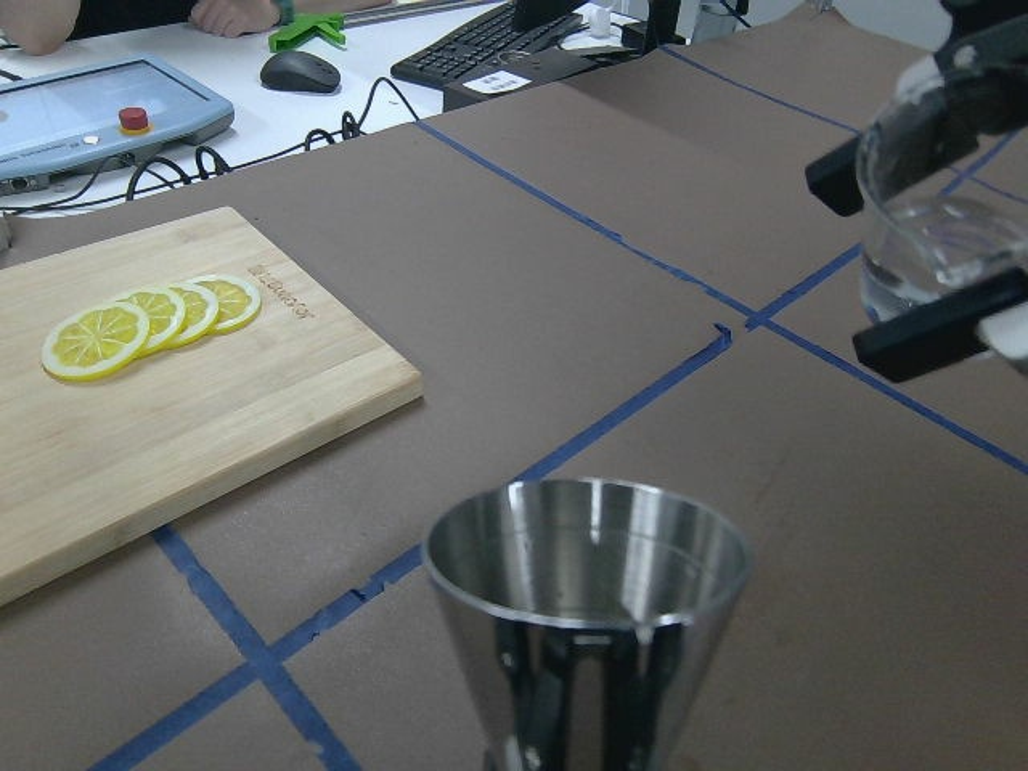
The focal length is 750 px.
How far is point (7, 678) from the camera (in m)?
0.299
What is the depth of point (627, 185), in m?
0.673
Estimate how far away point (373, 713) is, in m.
0.302
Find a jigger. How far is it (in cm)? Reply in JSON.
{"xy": [587, 595], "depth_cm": 14.4}
